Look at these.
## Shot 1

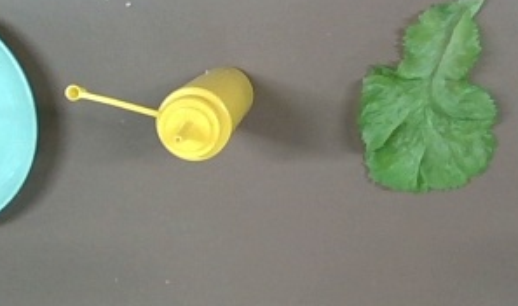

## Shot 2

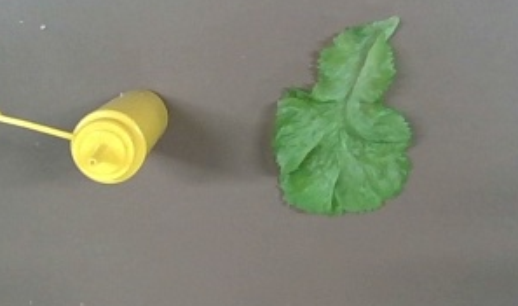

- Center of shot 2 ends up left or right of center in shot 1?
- Right
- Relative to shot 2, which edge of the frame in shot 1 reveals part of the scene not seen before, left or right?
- Left
